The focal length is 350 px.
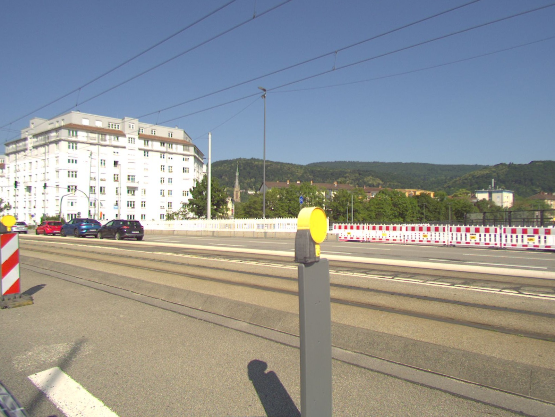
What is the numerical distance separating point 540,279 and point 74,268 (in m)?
10.4

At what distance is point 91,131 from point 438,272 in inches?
3067

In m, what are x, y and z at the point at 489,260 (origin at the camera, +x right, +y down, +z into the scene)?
(7.08, 1.69, 11.88)

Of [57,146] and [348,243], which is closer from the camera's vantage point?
[348,243]

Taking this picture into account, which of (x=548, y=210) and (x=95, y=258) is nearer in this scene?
(x=95, y=258)

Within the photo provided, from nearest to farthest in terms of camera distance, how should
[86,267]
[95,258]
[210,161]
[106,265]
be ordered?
[86,267] < [106,265] < [95,258] < [210,161]

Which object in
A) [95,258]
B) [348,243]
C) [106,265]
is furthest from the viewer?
[348,243]

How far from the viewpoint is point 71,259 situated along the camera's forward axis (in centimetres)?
1048

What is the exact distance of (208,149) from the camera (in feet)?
112

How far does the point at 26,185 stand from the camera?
74.4 m

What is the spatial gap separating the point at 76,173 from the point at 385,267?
74.7 m

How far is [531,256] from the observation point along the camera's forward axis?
44.0 feet

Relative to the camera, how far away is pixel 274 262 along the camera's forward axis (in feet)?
32.1

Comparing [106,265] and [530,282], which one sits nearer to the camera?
[530,282]

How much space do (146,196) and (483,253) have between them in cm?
7436

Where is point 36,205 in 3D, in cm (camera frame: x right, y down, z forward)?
(-5250, -51, 7320)

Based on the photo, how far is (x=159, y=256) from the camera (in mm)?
11037

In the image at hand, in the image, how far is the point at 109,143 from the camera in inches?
2877

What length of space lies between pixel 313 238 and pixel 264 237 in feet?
14.1

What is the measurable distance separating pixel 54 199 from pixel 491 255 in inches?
3021

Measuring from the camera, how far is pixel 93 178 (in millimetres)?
70877

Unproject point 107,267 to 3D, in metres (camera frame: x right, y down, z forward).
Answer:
(-4.38, 1.47, 8.75)

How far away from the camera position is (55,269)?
8.88 m
